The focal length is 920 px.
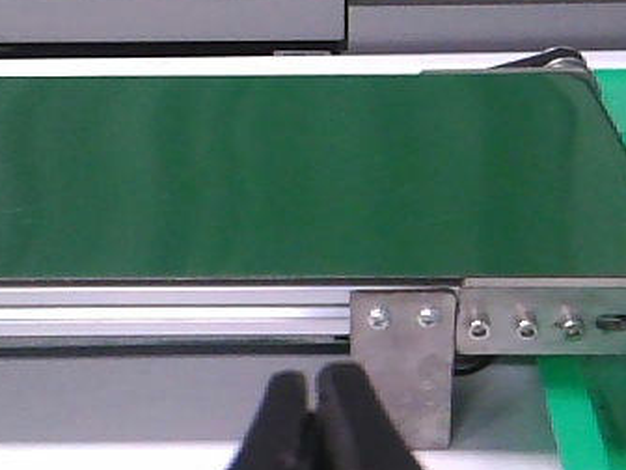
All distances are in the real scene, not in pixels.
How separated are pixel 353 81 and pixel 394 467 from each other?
32.6cm

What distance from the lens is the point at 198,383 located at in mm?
348

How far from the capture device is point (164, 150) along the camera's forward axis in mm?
355

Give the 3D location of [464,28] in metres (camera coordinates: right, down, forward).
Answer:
(0.098, -0.133, 0.586)

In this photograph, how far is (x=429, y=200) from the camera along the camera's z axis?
32.2 centimetres

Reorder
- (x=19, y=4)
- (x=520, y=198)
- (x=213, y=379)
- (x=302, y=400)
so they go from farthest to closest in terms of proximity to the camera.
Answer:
(x=19, y=4) > (x=213, y=379) > (x=520, y=198) > (x=302, y=400)

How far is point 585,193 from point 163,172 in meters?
0.153

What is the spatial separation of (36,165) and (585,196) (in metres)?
0.203

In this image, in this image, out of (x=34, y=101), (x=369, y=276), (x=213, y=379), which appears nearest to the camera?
(x=369, y=276)

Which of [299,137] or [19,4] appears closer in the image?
[299,137]

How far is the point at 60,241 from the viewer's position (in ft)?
1.001

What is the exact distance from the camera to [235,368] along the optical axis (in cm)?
35.5

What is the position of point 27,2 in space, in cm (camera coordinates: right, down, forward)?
(-18.0, -14.6, 57.2)

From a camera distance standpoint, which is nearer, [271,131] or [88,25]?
[271,131]

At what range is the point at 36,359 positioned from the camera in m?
0.361

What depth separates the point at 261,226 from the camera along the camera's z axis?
31.1cm

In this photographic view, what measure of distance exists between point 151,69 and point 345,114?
0.234 meters

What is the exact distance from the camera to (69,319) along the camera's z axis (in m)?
0.293

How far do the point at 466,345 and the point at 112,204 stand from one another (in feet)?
0.431

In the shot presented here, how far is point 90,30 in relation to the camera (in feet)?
1.917

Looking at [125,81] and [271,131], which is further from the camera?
[125,81]

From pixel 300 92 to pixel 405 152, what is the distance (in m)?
0.066

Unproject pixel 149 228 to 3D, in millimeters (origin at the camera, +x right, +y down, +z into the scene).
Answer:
(-55, -2, 311)
